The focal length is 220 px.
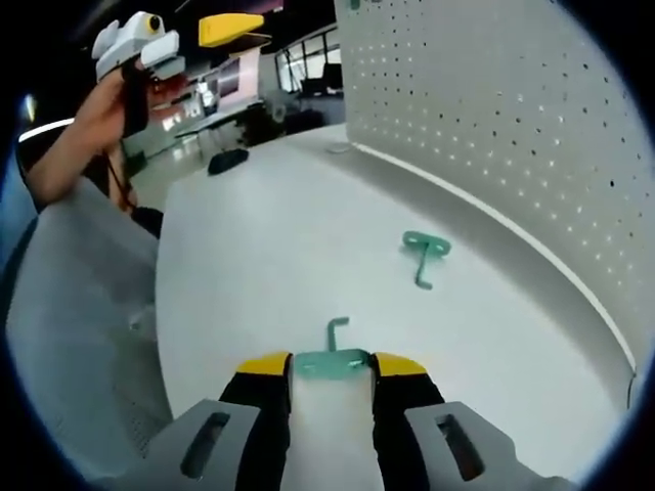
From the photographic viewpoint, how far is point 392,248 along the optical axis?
194mm

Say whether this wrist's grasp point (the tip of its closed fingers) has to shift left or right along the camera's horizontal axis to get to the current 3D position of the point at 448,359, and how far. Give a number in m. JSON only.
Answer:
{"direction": "right", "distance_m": 0.067}

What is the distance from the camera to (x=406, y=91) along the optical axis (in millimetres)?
231

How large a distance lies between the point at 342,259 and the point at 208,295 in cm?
12.6

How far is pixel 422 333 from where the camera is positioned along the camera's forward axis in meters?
0.133

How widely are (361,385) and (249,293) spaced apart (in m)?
0.114

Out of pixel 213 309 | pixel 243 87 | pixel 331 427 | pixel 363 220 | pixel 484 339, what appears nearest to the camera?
pixel 331 427

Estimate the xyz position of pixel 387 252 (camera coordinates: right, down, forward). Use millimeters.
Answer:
(51, -1, 191)

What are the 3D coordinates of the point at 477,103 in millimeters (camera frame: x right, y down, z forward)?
(166, -170, 159)

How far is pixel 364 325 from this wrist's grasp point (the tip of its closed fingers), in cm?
2.0

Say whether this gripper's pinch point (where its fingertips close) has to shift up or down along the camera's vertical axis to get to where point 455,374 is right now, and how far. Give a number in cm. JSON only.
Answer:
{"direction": "down", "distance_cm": 2.3}

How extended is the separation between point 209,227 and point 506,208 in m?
0.373

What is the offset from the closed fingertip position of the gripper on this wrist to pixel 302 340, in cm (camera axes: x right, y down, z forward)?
(-3.1, 0.4, 1.1)

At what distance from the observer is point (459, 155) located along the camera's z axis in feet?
0.735

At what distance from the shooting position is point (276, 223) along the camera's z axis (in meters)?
0.237

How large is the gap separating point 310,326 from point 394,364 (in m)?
0.072

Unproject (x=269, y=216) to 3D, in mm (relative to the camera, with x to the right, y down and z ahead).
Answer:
(-73, -44, 249)

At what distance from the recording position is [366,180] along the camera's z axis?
29.2cm

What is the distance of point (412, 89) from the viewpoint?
0.725 ft

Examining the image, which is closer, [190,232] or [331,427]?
[331,427]

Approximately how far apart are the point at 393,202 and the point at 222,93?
919mm

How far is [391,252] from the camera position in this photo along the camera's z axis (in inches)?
7.49

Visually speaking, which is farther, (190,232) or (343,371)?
(190,232)

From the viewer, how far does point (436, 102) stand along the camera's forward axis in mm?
206

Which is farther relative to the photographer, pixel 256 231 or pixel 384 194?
pixel 384 194

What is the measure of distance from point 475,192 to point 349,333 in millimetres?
236

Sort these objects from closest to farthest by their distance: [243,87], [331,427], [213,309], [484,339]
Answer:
1. [331,427]
2. [484,339]
3. [213,309]
4. [243,87]
